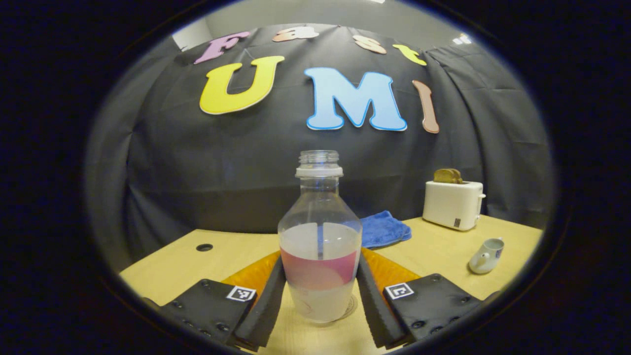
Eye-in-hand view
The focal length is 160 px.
(1) Give me the depth of pixel x=298, y=126.
(a) 81 centimetres
(b) 49 centimetres
Solution: (b)
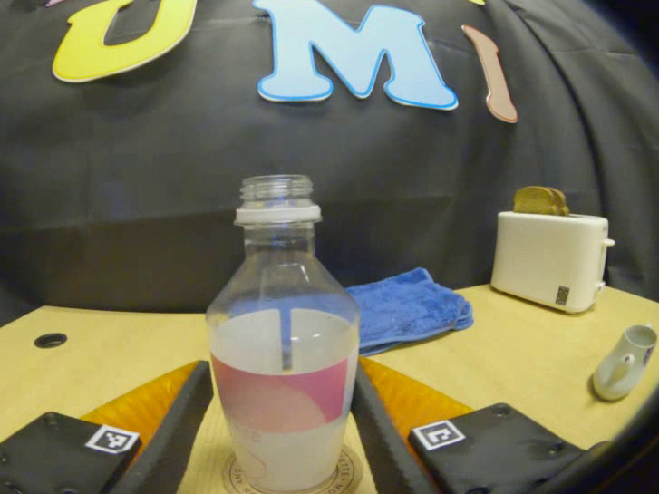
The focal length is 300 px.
(2) Give me the depth of pixel x=250, y=78.
(a) 39 centimetres
(b) 65 centimetres
Solution: (a)
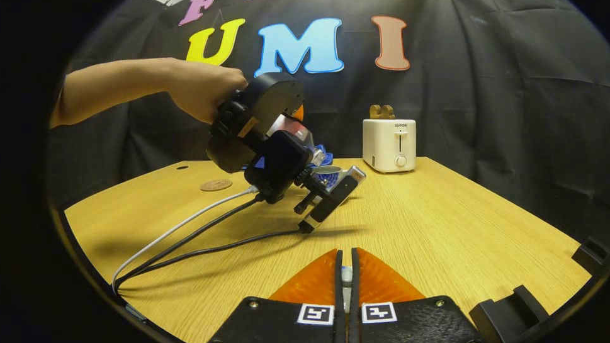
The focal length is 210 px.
(3) Give me the depth of pixel x=201, y=131.
(a) 85 centimetres
(b) 41 centimetres
(c) 20 centimetres
Solution: (a)
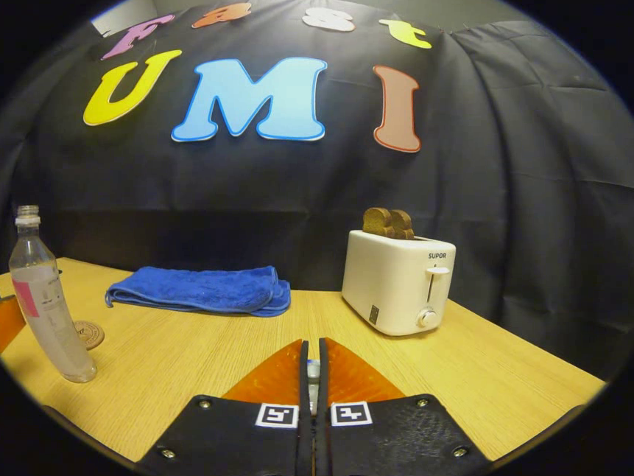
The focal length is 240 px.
(4) Give me the depth of pixel x=299, y=270.
(a) 53 centimetres
(b) 36 centimetres
Solution: (a)
